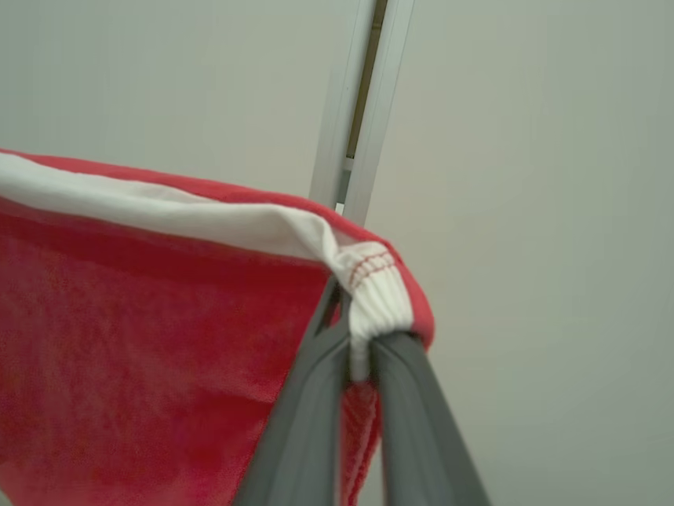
The distance from the camera to the post located at (384, 89) is 18.7 inches.
The 3D distance between the spot at pixel (177, 78) and the post located at (384, 89) comes to 11.6 inches.
The camera's distance to the spot at pixel (601, 280) comes out to 17.3 inches.
From the lens, the spot at pixel (413, 176) is about 18.8 inches away.
In camera coordinates, the spot at pixel (391, 20) has a depth of 18.3 inches.
Of the spot at pixel (627, 450) and the spot at pixel (177, 78), the camera is closer to the spot at pixel (627, 450).
The camera sees the spot at pixel (504, 64) at a depth of 17.2 inches.
The distance of the spot at pixel (413, 176) from the spot at pixel (391, 20) is about 7.6 inches.
